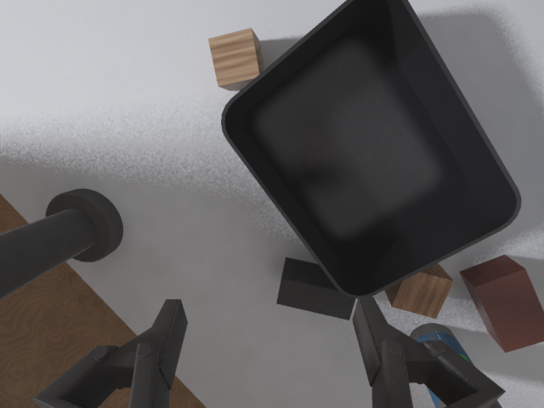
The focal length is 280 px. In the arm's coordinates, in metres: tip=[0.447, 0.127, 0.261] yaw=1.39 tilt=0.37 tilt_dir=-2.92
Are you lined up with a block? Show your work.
Block: pixel (236, 59)
Spot straight below the gripper: (296, 198)
Gap right in the image ≈ -0.051 m
Gap up in the image ≈ 0.131 m
Image right, in the arm's axes = (cos(yaw), sin(yaw)) = (cos(1.39), sin(1.39)) = (0.180, 0.984)
Image up, in the arm's axes = (-sin(yaw), cos(yaw)) = (-0.984, 0.180)
Move = gap right × image right + gap up × image up = -0.051 × (0.180, 0.984) + 0.131 × (-0.984, 0.180) = (-0.138, -0.027) m
Target = tip + move = (0.447, 0.127) + (-0.138, -0.027) = (0.309, 0.100) m
Distance to move = √((-0.138)² + (-0.027)²) = 0.141 m
Lined up (within 0.02 m)? 0.141 ≥ 0.02, so no
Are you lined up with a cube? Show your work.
Cube: pixel (422, 291)
Spot straight below the gripper: (296, 198)
Gap right in the image ≈ 0.124 m
Gap up in the image ≈ -0.079 m
Image right, in the arm's axes = (cos(yaw), sin(yaw)) = (cos(1.39), sin(1.39)) = (0.180, 0.984)
Image up, in the arm's axes = (-sin(yaw), cos(yaw)) = (-0.984, 0.180)
Move = gap right × image right + gap up × image up = 0.124 × (0.180, 0.984) + (-0.079) × (-0.984, 0.180) = (0.100, 0.108) m
Target = tip + move = (0.447, 0.127) + (0.100, 0.108) = (0.547, 0.235) m
Distance to move = √(0.100² + 0.108²) = 0.147 m
Lined up (within 0.02 m)? 0.147 ≥ 0.02, so no
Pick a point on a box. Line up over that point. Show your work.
Box: pixel (312, 291)
Spot straight below the gripper: (296, 198)
Gap right in the image ≈ 0.019 m
Gap up in the image ≈ -0.084 m
Image right, in the arm's axes = (cos(yaw), sin(yaw)) = (cos(1.39), sin(1.39)) = (0.180, 0.984)
Image up, in the arm's axes = (-sin(yaw), cos(yaw)) = (-0.984, 0.180)
Move = gap right × image right + gap up × image up = 0.019 × (0.180, 0.984) + (-0.084) × (-0.984, 0.180) = (0.086, 0.004) m
Target = tip + move = (0.447, 0.127) + (0.086, 0.004) = (0.533, 0.131) m
Distance to move = √(0.086² + 0.004²) = 0.086 m
Lined up before moving (within 0.02 m)? 0.086 ≥ 0.02, so no
